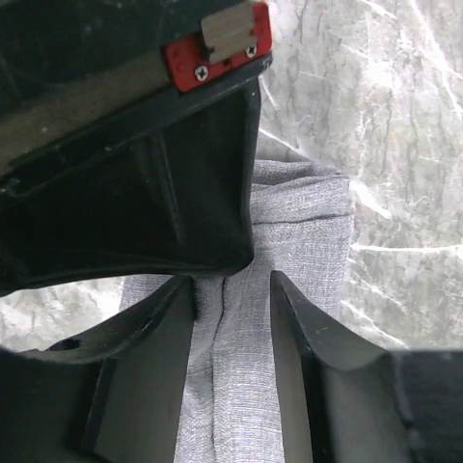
How far forward must the end effector still travel before its fingertips draw even with the cloth at (x=301, y=216)?
3.4 cm
What's the left-right separation from the fingertips to the cloth at (x=301, y=216)?
right 3.0 cm
